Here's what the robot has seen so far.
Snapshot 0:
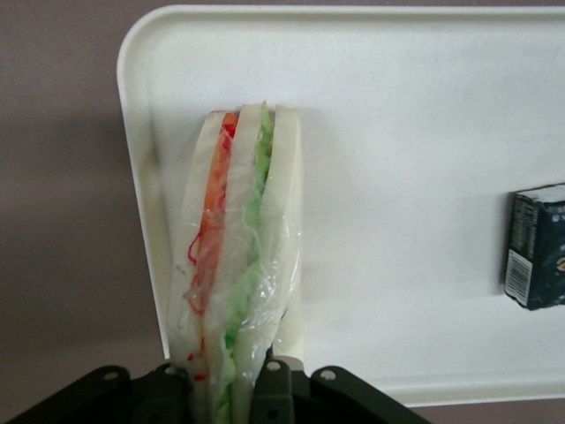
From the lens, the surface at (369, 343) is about 24.3 cm away.
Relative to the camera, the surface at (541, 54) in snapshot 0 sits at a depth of 18.4 cm.
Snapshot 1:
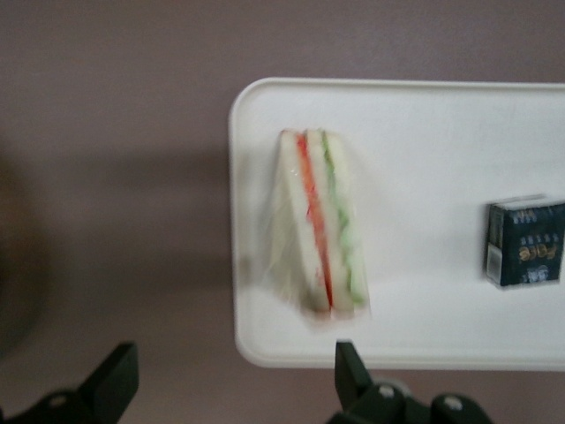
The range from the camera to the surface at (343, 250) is 24.8 cm.
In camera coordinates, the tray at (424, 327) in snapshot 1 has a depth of 33.1 cm.
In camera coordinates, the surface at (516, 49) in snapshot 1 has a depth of 26.6 cm.
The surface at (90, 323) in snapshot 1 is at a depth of 33.9 cm.
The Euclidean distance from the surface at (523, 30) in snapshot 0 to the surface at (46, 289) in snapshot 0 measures 31.6 cm.
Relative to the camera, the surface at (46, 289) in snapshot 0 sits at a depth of 21.8 cm.
